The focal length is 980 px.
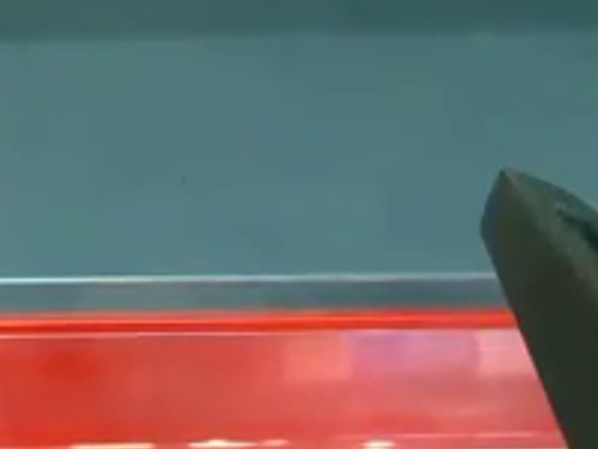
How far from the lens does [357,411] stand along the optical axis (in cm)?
23.7

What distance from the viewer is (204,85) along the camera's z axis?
27.9 cm

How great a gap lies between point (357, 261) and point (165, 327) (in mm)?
48

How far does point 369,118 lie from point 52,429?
12.3 cm

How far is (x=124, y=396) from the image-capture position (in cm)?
22.0

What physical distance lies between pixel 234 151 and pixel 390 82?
2.29 inches

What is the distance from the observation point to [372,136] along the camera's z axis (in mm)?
275

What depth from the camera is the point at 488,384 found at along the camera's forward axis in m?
0.243

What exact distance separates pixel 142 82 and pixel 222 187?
4.8 cm

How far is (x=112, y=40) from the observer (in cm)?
28.8

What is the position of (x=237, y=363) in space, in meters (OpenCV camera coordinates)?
(-0.014, 0.031, 0.224)

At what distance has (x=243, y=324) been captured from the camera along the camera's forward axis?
221 millimetres

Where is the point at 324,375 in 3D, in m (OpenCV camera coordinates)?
(0.005, 0.034, 0.231)

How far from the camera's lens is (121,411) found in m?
0.222

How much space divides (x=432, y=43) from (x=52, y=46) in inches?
4.49

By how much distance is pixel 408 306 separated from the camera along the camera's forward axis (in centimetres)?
23.4

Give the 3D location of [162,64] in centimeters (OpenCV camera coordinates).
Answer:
(-4.0, -4.6, 28.5)
